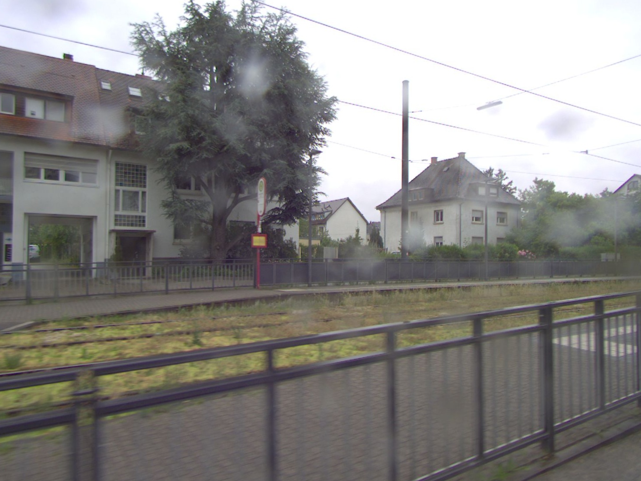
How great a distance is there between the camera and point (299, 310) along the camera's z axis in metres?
10.3

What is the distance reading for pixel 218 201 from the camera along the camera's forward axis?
21329mm

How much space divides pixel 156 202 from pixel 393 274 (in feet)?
44.5

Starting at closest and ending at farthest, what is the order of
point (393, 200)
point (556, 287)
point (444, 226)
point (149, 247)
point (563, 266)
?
point (556, 287)
point (149, 247)
point (563, 266)
point (444, 226)
point (393, 200)

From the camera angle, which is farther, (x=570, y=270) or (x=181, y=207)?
(x=570, y=270)

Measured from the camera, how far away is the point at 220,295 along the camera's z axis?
36.1 ft

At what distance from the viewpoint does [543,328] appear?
680cm

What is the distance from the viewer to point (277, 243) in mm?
27231

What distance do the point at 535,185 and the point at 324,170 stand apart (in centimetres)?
3832

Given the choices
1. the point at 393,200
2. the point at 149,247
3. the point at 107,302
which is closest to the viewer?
the point at 107,302

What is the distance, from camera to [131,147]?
2169cm

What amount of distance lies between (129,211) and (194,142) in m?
6.76

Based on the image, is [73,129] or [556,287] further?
[73,129]

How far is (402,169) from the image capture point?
85.4 feet

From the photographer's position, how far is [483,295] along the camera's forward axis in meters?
14.5

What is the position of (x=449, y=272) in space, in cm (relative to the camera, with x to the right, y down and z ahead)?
(561, 134, 1930)

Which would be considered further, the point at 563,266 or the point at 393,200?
the point at 393,200

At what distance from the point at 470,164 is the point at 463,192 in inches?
275

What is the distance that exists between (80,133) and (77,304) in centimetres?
1426

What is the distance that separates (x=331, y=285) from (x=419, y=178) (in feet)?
145

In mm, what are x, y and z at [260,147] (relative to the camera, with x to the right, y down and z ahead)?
(-2780, -4128, 19709)

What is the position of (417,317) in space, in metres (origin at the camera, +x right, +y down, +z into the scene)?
(2.14, 1.64, 9.72)

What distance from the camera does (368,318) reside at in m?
9.32
